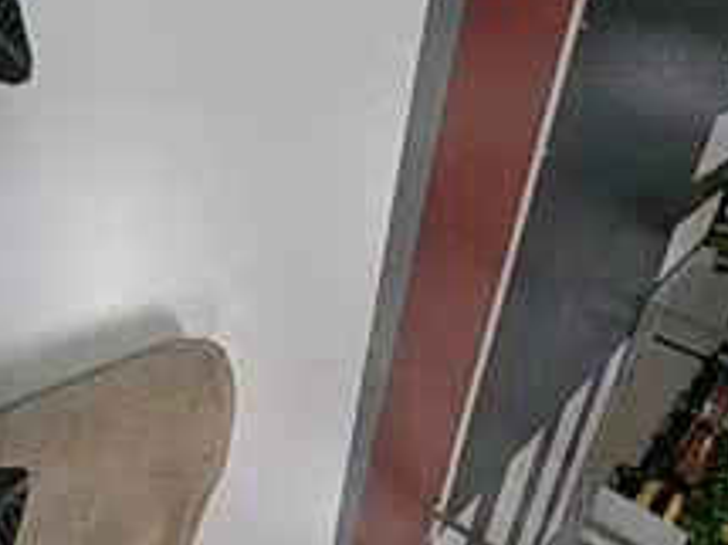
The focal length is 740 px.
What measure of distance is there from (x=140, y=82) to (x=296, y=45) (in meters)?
0.094

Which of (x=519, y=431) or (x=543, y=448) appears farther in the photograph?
(x=543, y=448)

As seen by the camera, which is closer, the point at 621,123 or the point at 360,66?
the point at 360,66

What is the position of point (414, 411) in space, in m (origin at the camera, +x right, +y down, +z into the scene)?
(0.199, 0.551, 2.925)

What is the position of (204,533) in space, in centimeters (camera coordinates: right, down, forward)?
(-10.1, 16.6, 46.0)

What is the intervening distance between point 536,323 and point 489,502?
1289 millimetres

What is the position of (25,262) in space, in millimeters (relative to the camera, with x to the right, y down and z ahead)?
(-131, -4, 278)

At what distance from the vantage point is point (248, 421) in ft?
1.486

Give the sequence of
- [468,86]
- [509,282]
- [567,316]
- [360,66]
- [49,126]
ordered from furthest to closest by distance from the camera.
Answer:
[567,316]
[509,282]
[468,86]
[360,66]
[49,126]

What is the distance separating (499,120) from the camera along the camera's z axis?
8.413 feet

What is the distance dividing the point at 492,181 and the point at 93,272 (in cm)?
248.4

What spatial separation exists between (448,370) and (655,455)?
7631mm

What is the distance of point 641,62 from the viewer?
11.963 ft

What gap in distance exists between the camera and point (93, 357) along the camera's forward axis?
0.326 meters

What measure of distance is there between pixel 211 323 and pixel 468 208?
2299 millimetres

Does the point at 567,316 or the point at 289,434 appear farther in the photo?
the point at 567,316

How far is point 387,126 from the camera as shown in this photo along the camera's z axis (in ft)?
1.489

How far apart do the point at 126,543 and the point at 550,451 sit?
17.115ft

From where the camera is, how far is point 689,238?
668.3 centimetres

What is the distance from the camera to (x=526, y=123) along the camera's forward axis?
9.042 ft

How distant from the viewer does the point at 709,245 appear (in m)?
7.395

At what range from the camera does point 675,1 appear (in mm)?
3710

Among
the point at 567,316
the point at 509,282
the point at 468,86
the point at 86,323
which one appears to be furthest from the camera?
the point at 567,316
